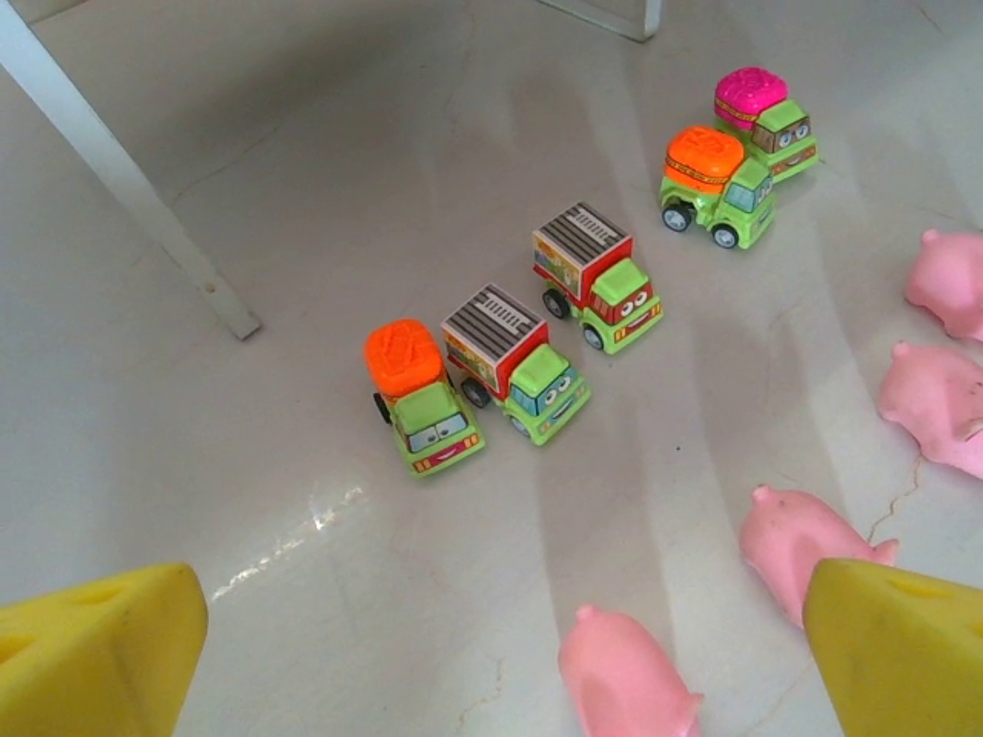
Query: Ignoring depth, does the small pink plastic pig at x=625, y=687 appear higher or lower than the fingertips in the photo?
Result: The small pink plastic pig at x=625, y=687 is lower in the photo.
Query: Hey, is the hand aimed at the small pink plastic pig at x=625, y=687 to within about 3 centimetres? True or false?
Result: false
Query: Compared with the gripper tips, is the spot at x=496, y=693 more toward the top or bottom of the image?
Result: The spot at x=496, y=693 is nearer the bottom of the image than the gripper tips.
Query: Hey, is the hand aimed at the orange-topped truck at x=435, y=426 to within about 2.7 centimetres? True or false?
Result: false
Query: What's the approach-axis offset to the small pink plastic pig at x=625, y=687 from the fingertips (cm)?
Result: Something like 3.5 centimetres.
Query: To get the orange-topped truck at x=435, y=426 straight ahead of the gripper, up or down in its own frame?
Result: For pointing at the orange-topped truck at x=435, y=426, the required vertical shift in the gripper's own frame is down.
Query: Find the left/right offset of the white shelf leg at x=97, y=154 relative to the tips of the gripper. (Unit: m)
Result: Roughly 0.128 metres to the left for the white shelf leg at x=97, y=154.
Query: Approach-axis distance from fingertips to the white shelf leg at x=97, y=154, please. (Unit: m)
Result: About 0.130 metres.
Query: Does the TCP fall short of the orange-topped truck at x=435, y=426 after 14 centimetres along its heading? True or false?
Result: false
